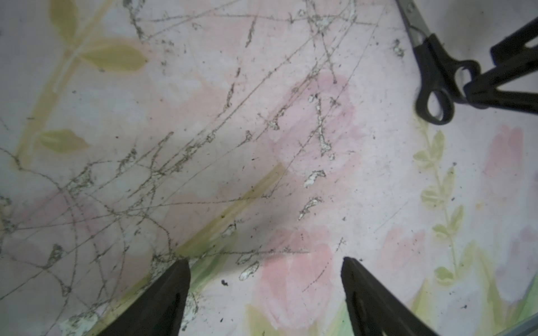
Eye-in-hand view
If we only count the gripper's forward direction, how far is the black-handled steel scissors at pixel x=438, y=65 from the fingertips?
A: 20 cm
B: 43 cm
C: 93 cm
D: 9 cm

D

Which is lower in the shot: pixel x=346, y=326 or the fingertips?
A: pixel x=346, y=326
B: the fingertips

A

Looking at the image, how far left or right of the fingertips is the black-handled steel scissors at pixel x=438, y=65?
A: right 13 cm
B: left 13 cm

A

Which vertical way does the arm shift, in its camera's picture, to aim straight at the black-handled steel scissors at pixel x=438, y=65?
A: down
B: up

B

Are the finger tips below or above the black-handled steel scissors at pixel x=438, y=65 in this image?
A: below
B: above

A

